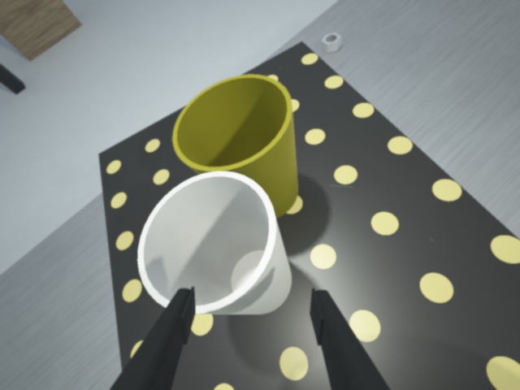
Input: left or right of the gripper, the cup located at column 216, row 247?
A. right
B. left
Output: B.
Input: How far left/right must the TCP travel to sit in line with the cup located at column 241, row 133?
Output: left by 1.1 cm
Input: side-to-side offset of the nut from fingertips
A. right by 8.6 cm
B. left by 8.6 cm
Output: A.
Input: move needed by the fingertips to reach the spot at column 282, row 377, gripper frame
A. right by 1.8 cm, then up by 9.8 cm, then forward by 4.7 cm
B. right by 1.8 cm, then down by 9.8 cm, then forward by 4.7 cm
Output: B.
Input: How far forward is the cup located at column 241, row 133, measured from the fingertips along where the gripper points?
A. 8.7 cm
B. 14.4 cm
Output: B.
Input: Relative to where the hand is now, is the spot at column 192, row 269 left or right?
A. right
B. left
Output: B.
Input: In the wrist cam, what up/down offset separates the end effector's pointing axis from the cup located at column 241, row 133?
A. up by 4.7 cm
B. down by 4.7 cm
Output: A.
